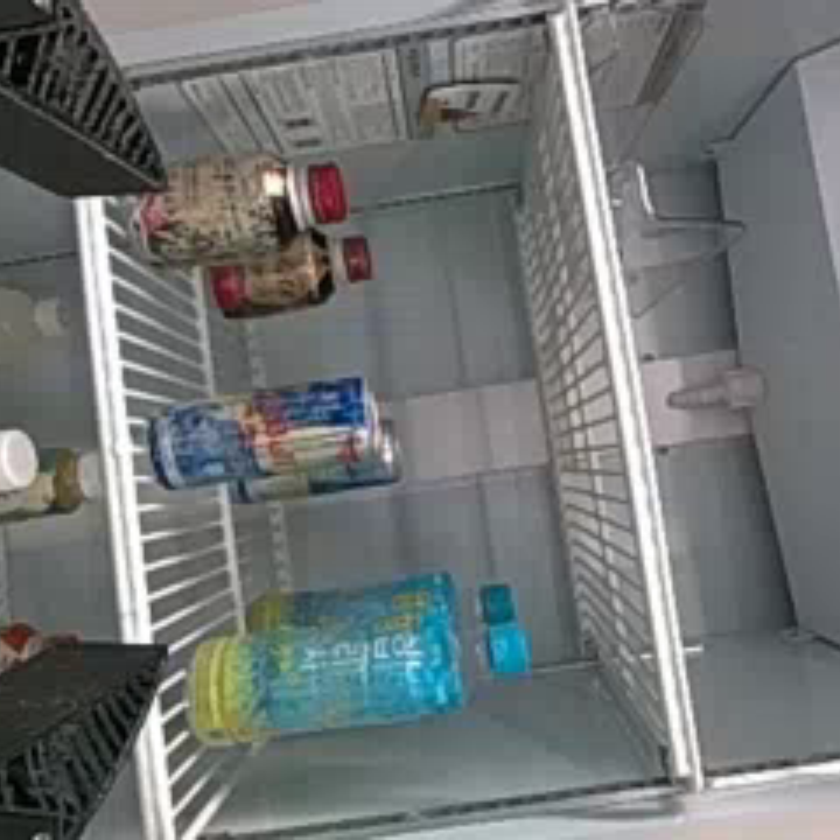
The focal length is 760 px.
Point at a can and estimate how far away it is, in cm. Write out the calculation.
Location: (292, 428)
Edge pixels: (153, 451), (375, 417)
Span in pixels = sqrt((375 - 153)^2 + (451 - 417)^2) = 225 px
Real span: about 13.1 cm
Distance from the camera = focal length * real span / span in pixels = 760 * 13.1 / 225 = 44.2 cm
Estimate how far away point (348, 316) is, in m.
0.78
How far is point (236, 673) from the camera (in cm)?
44.9
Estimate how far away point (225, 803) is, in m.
0.49
